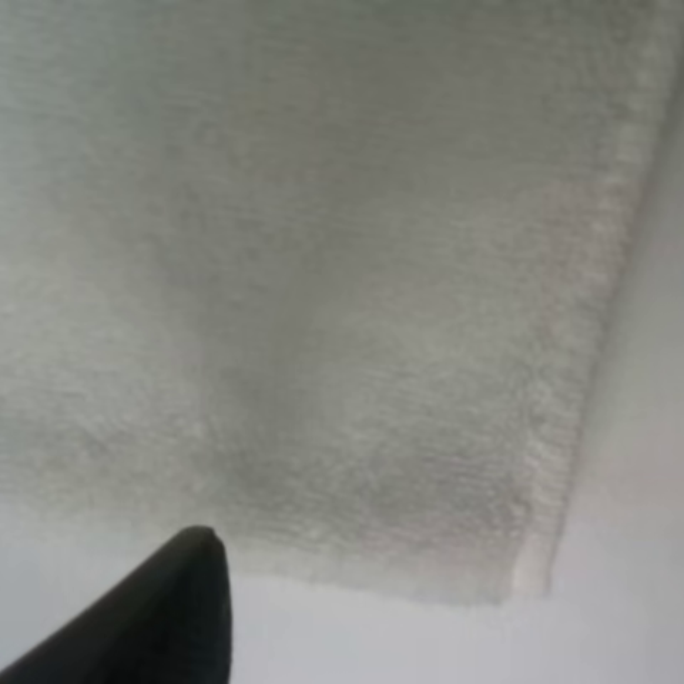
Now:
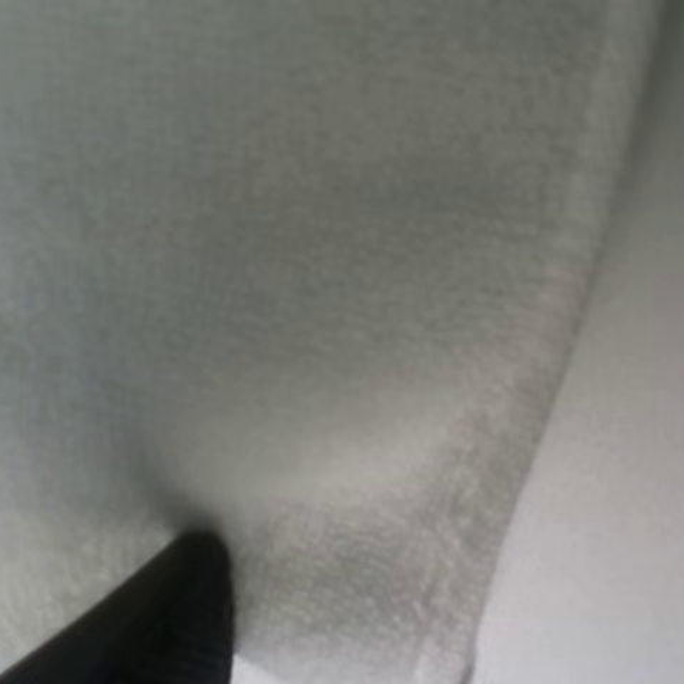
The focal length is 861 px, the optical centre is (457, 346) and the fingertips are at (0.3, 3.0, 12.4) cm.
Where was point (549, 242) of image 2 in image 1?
[601, 180]
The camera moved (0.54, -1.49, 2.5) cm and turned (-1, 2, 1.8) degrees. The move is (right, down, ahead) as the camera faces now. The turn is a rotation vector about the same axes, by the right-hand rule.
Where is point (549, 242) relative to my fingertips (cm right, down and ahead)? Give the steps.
In image 1: (601, 180)
Lens distortion: small
With the camera's turn undone = (601, 180) rotated by (1, -2, -1.8) degrees = (565, 161)
Parallax in y = 161 − 242 = -81 px
Pixels from centre = 161 − 346 = -185 px
Depth = (focal length × move down − pixels from centre × move ahead) / parallax = (861 × (-1.49) − (-185) × 2.5) / (-81) = (-1282.89 − (-462.5)) / (-81) = -820.39 / (-81) = 10.1 cm
Right of the camera = (x − centre x) × depth / focal length = (549 − 457) × 10.1 / 861 = 1.1 cm
Down from the camera = (y − centre y) × depth / focal length = (242 − 346) × 10.1 / 861 = -1.2 cm
From the fingertips = (right, down, depth) − fingertips = (1.1, -1.2, 10.1) − (0.3, 3.0, 12.4) = (0.8, -4.2, -2.3) cm
Is that point where the fingertips would close? no
